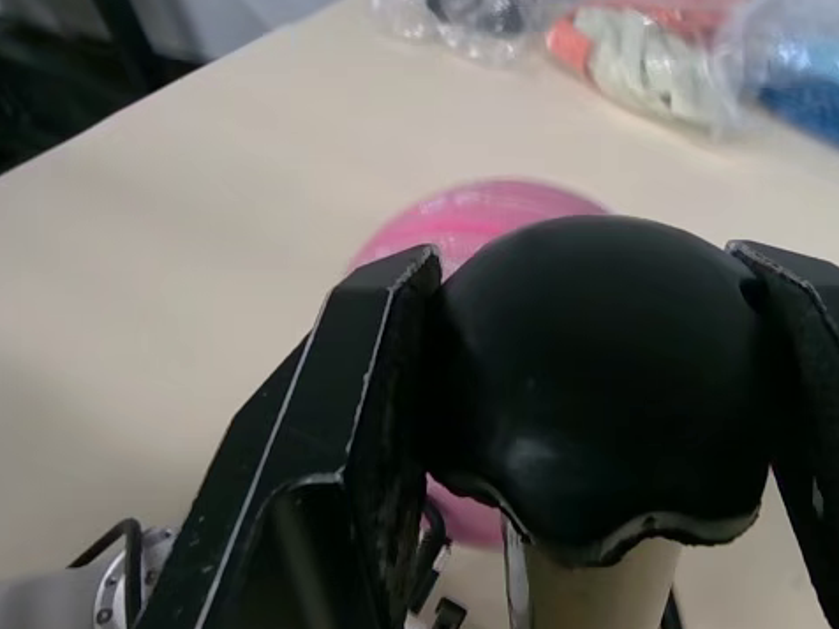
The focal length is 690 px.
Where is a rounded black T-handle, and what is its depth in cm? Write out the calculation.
Location: (596, 344)
Endpoints: (425, 431), (764, 437)
Apparent size = sqrt((764 - 425)^2 + (437 - 431)^2) = 339 px
Real size: about 3.7 cm
Depth = focal length * real size / apparent size = 690 * 3.7 / 339 = 7.5 cm
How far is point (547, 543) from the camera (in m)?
0.066
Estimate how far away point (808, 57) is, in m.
0.583
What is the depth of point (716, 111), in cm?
57.4
